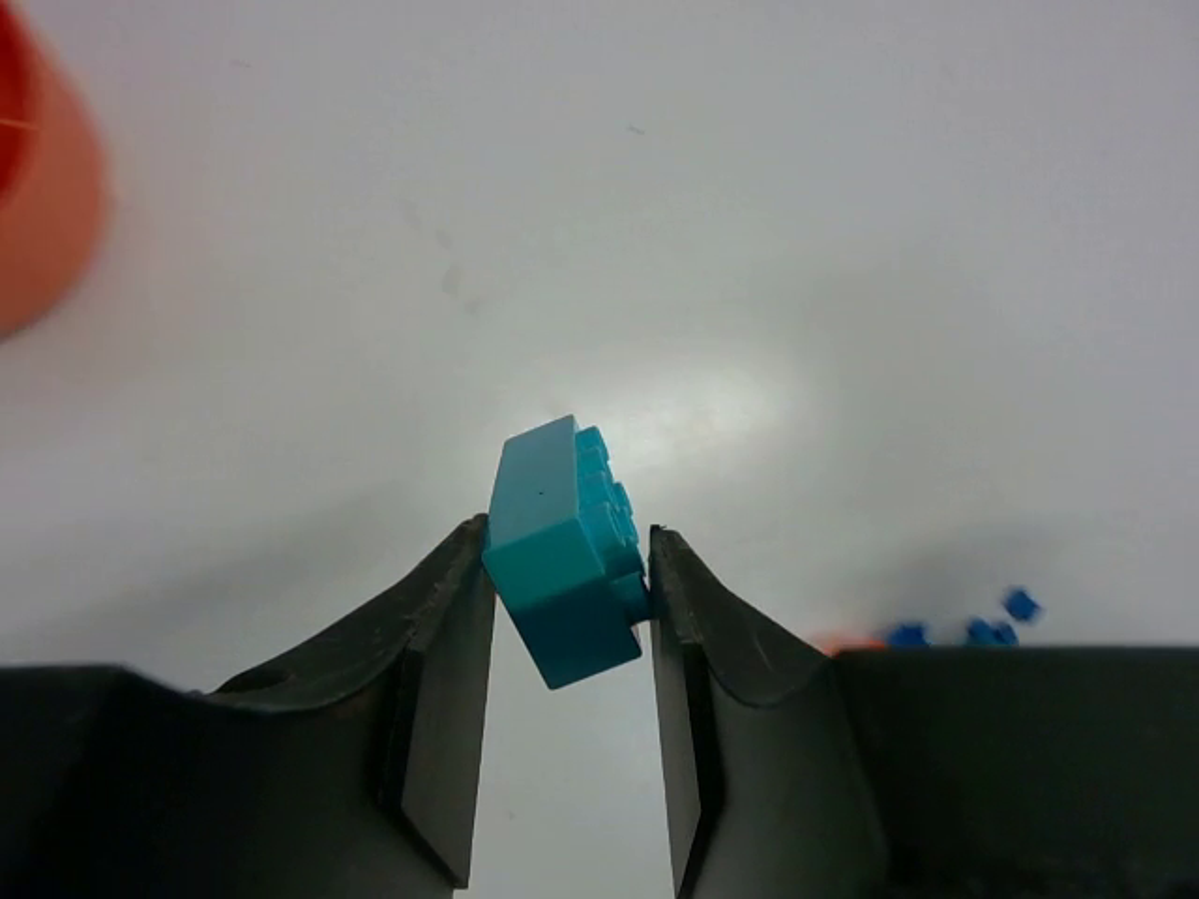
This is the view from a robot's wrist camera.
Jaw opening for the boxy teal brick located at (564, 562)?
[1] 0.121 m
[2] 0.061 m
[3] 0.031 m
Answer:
3
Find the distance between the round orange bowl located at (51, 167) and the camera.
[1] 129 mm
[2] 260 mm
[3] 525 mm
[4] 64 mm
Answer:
2
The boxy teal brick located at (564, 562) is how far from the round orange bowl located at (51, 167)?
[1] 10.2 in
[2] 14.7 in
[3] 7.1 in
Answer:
1
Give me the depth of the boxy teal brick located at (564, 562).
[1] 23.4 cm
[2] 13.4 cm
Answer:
2
